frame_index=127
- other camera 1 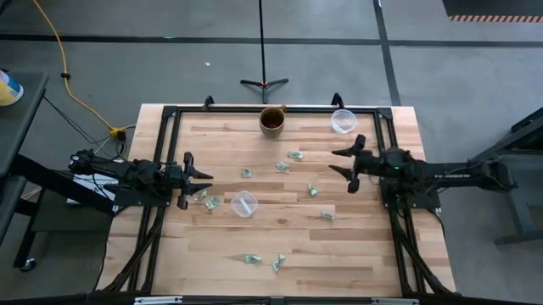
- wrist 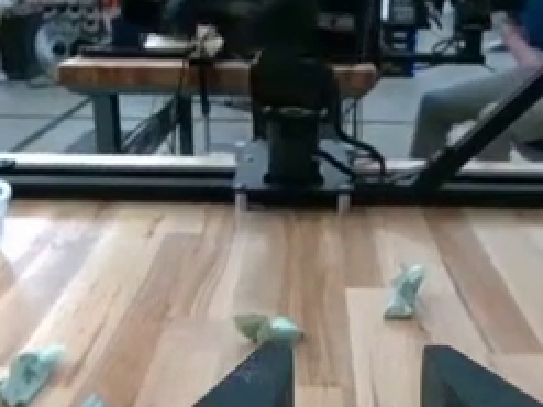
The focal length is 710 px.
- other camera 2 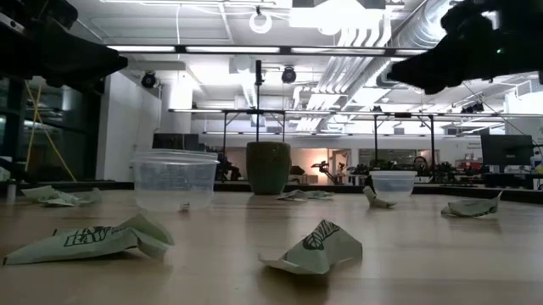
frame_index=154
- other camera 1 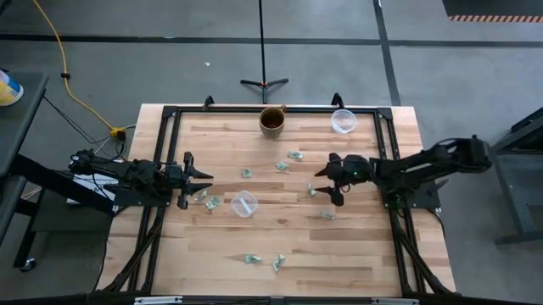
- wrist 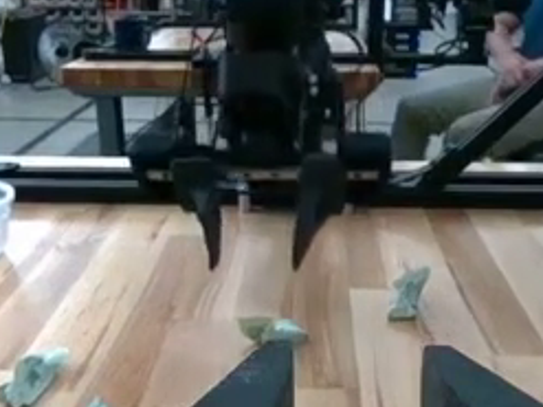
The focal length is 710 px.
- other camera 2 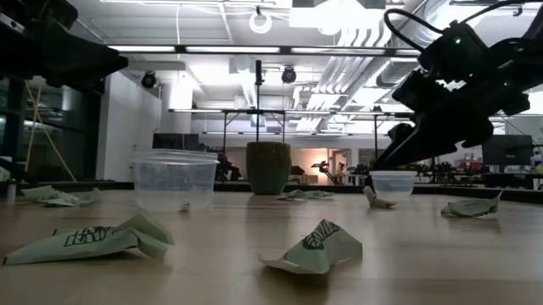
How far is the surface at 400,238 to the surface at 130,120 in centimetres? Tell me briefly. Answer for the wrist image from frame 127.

Best guess: 154.8 centimetres.

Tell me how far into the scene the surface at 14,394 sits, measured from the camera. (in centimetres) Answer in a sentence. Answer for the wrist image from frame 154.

It's 42.4 centimetres away.

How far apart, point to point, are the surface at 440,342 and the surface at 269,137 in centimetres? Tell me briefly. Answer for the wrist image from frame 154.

Straight line: 18.7 centimetres.

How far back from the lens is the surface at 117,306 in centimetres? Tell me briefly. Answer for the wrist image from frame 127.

About 54.0 centimetres.

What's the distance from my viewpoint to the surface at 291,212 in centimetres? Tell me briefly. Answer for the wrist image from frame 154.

Around 73.7 centimetres.

